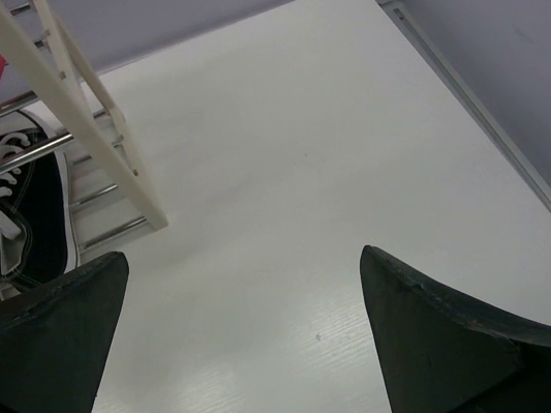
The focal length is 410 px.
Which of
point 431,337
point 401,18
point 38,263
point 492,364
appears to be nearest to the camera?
point 492,364

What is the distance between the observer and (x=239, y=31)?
602 millimetres

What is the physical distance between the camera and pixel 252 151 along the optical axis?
1.676ft

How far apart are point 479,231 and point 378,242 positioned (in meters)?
0.108

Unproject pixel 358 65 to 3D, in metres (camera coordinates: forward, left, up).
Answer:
(0.558, -0.112, 0.191)

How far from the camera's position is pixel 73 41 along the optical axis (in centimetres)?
42.4

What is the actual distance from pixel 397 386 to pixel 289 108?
1.502 ft

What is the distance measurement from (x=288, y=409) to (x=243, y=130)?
32.5cm

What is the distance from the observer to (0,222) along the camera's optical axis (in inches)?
14.74

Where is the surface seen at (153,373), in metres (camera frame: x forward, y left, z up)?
(0.406, 0.124, -0.169)

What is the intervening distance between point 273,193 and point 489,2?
1.125 ft

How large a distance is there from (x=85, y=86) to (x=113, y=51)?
0.065 metres

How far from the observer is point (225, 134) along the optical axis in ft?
1.724

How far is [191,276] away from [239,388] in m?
0.126

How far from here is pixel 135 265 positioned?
457 millimetres

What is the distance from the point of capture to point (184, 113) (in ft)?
1.785

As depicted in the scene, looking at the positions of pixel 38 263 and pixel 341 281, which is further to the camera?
pixel 341 281

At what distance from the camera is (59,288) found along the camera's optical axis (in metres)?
0.101

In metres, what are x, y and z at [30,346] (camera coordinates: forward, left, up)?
(0.084, 0.053, -0.030)

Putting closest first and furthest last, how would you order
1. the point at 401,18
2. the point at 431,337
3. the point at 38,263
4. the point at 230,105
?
the point at 431,337 → the point at 38,263 → the point at 230,105 → the point at 401,18

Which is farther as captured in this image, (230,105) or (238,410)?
(230,105)

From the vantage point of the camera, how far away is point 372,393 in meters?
0.387
